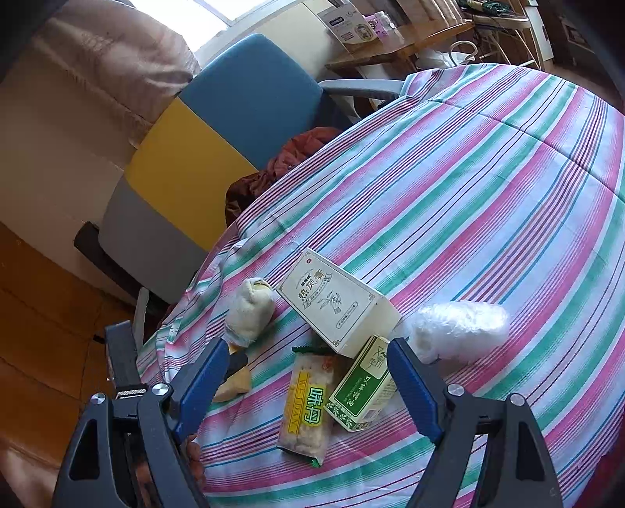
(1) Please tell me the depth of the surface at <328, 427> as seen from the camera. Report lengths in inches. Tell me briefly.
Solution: The surface at <328, 427> sits 6.6 inches from the camera.
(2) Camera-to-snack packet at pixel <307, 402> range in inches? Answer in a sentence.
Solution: By my estimate, the snack packet at pixel <307, 402> is 7.2 inches from the camera.
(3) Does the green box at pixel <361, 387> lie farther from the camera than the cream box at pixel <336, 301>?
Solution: no
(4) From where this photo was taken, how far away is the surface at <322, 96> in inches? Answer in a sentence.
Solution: The camera sees the surface at <322, 96> at a depth of 26.2 inches.
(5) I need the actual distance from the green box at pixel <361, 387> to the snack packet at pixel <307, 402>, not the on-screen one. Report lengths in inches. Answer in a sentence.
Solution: The green box at pixel <361, 387> and the snack packet at pixel <307, 402> are 2.2 inches apart.
